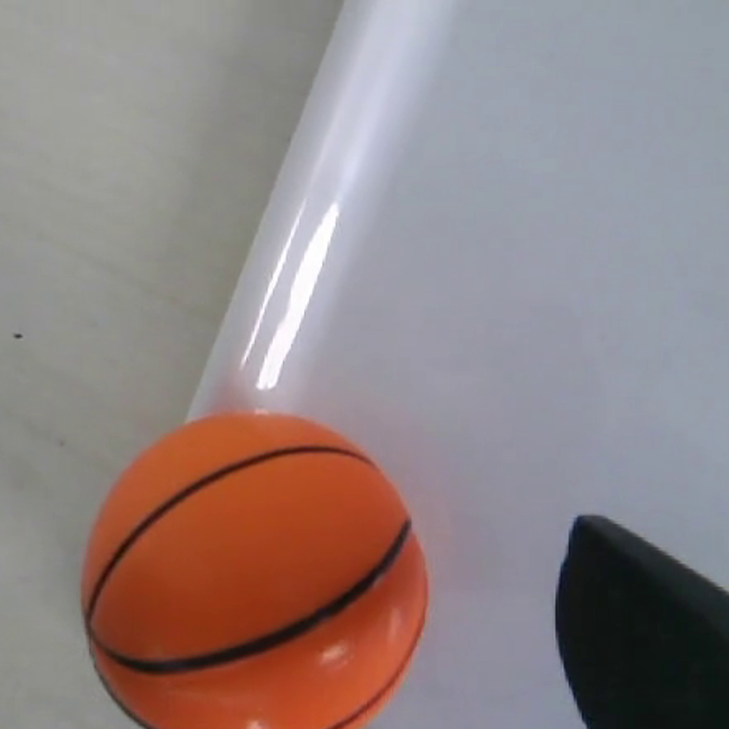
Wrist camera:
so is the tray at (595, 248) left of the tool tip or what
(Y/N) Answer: N
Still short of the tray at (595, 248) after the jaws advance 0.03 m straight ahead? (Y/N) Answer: Y
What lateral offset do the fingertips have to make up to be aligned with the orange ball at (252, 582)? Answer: 0.001 m left
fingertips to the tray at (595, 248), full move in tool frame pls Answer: 0.064 m right, 0.039 m up, 0.049 m forward
